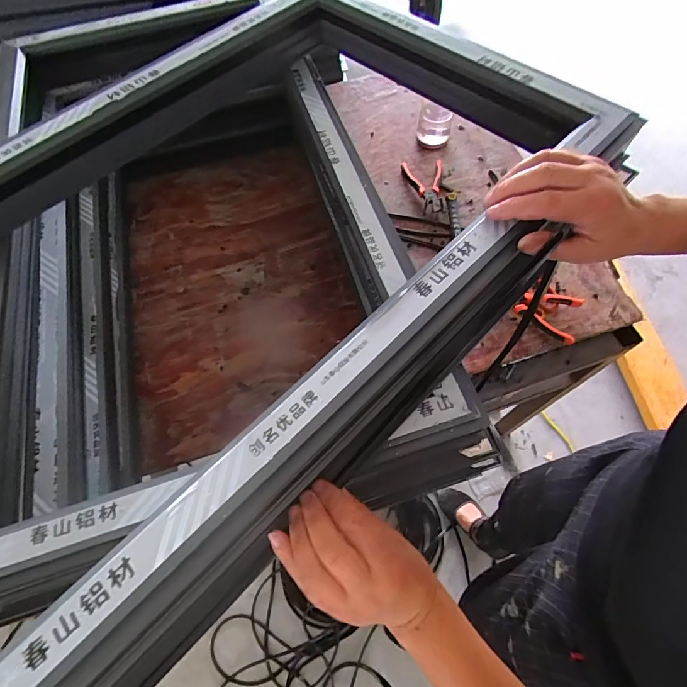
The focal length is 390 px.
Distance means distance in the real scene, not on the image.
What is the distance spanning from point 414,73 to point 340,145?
15.2 centimetres

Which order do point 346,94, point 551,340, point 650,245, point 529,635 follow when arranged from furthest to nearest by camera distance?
point 346,94, point 551,340, point 529,635, point 650,245

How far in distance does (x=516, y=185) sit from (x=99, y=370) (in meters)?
0.590

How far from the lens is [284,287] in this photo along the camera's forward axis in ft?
2.630

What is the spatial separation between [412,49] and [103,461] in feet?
2.199

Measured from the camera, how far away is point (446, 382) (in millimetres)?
369

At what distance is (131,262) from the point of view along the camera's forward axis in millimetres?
848

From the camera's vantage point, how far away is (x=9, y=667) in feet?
0.738

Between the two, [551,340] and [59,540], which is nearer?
[59,540]

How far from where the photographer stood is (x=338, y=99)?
1.077 metres

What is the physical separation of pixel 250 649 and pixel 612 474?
3.796ft

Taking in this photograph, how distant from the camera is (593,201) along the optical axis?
31.3 centimetres

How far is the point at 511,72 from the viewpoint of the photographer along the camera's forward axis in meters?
0.446

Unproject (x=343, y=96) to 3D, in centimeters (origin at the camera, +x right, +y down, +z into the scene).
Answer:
(-0.1, -68.5, 108.9)

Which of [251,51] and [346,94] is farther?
[346,94]

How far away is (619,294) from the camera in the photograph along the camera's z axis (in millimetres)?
755

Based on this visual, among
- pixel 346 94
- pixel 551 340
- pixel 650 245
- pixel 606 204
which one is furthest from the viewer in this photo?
pixel 346 94

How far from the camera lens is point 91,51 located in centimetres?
74.5

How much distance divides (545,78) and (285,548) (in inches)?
21.10

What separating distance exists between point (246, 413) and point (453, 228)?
1.915ft

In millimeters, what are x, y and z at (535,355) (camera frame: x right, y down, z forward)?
(356, 23, 729)

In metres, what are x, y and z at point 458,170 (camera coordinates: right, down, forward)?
(0.278, -0.418, 0.947)

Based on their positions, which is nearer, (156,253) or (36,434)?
(36,434)
